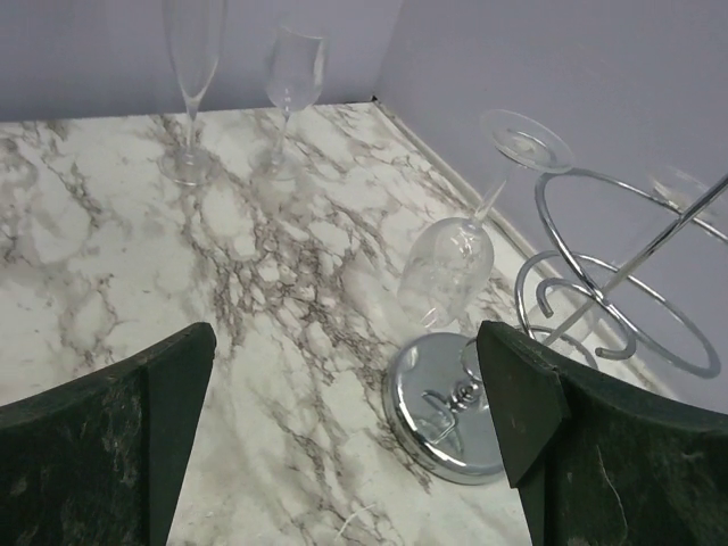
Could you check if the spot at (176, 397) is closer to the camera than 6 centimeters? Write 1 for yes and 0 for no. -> 0
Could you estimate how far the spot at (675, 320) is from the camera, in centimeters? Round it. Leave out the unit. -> 53
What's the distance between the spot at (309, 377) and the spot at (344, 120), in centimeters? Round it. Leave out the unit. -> 46
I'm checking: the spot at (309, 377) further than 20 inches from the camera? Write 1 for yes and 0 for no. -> 0
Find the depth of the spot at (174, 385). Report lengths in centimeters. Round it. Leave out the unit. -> 12
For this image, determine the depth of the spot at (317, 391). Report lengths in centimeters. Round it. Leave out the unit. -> 40
